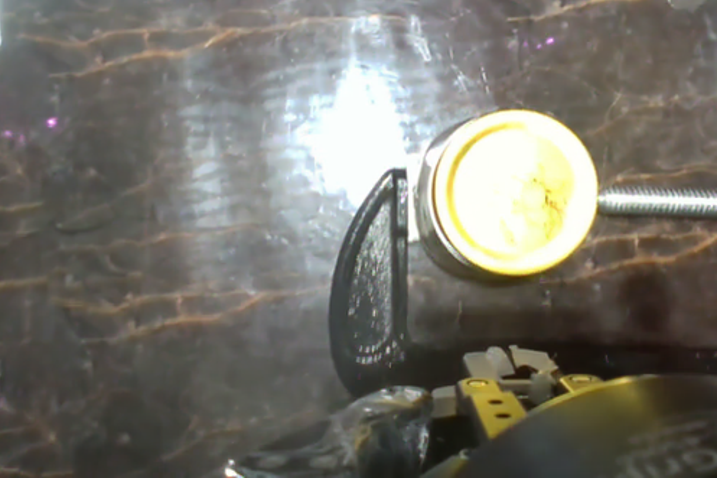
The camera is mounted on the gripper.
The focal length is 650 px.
check: width of the lid at column 517, row 182 < 4 cm? Return JSON. -> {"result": false}
How far is the lid at column 517, row 182 from where the picture was taken? Report lengths in cm. Return JSON. -> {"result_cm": 27.8}
